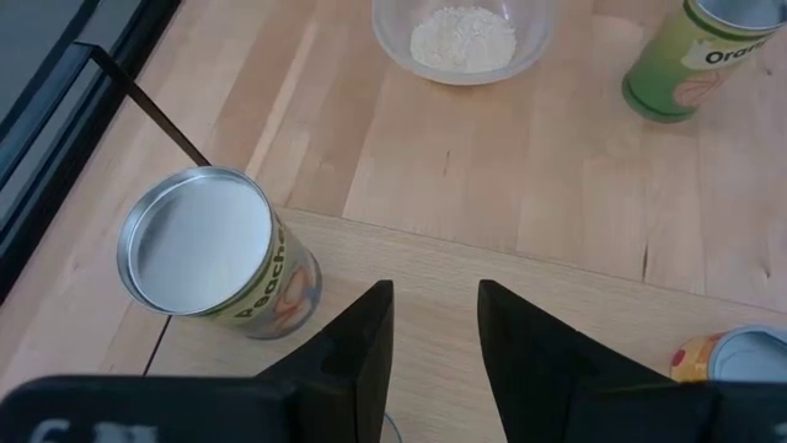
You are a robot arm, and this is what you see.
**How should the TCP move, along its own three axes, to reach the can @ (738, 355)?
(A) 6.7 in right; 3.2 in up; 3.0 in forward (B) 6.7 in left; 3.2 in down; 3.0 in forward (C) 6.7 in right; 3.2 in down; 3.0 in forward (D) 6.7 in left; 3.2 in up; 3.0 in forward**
C

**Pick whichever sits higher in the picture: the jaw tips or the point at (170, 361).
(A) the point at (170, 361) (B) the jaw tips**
B

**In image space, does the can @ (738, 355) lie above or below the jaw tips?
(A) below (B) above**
A

